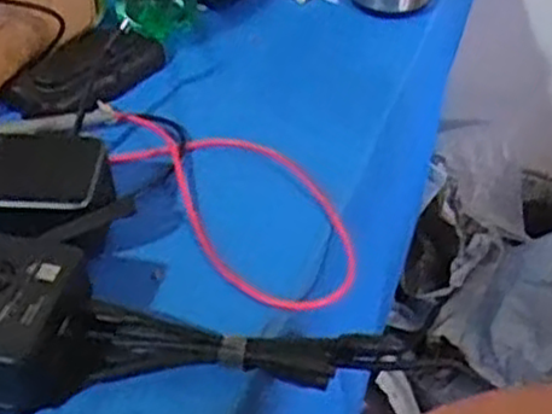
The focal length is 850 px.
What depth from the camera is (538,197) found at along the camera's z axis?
1.052m

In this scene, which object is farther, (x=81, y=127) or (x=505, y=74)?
(x=505, y=74)

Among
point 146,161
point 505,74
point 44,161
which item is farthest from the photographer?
point 505,74

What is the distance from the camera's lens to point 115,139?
1.887 ft

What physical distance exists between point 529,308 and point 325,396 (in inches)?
25.56

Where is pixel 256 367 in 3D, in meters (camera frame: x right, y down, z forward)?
(-0.009, 0.082, 0.448)

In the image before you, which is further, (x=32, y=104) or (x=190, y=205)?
(x=32, y=104)

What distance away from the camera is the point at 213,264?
49.2 centimetres

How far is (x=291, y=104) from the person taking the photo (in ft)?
2.087

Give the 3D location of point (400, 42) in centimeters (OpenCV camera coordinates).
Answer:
(10.4, -13.7, 69.9)

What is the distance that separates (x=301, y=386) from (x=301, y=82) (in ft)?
0.903

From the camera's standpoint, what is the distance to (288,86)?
2.105 ft

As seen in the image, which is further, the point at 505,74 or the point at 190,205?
the point at 505,74

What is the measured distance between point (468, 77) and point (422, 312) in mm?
323

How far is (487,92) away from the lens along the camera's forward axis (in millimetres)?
1114

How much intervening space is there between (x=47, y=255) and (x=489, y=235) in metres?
0.675

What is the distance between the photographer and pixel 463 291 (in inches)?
40.04

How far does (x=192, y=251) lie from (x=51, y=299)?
9.8cm

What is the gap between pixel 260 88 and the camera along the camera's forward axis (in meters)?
0.638

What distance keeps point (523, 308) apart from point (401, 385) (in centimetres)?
17.7

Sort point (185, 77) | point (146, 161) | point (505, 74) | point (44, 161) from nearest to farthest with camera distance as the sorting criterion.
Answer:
1. point (44, 161)
2. point (146, 161)
3. point (185, 77)
4. point (505, 74)

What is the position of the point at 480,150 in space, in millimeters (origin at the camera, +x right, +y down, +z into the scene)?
(240, -66, 980)

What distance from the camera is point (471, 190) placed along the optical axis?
3.213 ft
